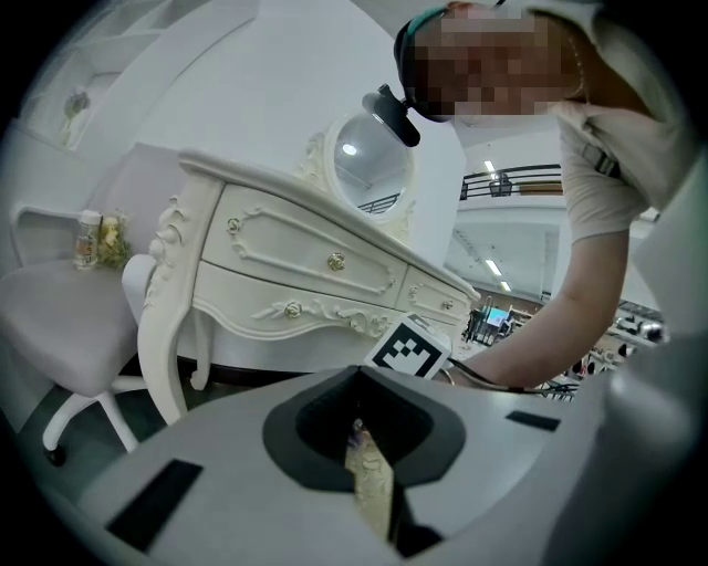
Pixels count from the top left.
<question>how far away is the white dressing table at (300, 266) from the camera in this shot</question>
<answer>10 in</answer>
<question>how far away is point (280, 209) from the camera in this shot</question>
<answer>8 in</answer>
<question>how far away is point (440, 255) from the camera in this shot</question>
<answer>43 in</answer>
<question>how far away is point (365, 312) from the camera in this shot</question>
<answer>14 in</answer>
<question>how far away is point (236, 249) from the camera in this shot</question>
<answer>8 in</answer>
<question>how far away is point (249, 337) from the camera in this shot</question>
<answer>9 in</answer>
